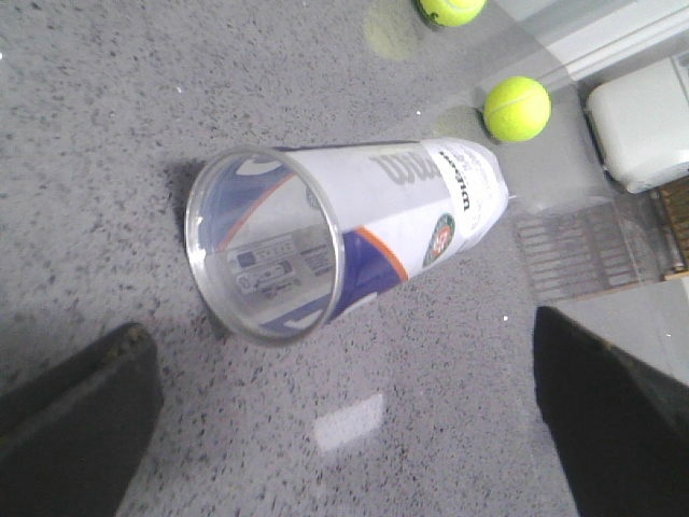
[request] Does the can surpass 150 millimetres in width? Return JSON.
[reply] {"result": false}
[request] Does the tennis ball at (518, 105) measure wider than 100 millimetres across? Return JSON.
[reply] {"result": false}
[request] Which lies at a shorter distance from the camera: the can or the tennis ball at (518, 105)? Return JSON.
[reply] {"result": "can"}
